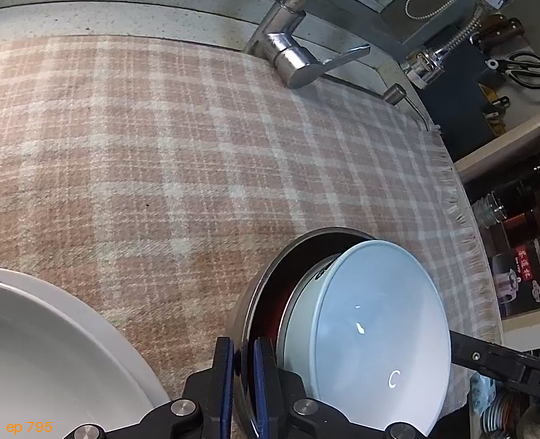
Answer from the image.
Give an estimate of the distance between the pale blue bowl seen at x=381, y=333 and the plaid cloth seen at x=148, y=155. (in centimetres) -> Approx. 18.4cm.
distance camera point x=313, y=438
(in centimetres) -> Approx. 6.4cm.
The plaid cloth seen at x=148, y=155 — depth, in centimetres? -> Approx. 20.4cm.
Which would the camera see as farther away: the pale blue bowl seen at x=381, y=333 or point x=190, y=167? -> Point x=190, y=167.
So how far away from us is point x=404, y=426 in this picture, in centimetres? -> Approx. 6.2cm.
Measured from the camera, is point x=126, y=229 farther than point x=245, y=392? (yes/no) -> Yes.
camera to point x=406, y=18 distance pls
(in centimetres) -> Approx. 51.4cm.
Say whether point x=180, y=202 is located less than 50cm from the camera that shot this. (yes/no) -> Yes.
